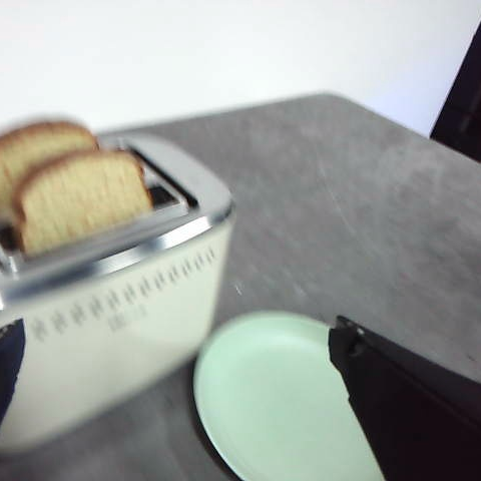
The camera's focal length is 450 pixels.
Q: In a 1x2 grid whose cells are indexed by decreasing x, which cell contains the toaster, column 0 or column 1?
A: column 1
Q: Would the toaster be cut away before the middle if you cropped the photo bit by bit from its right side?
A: no
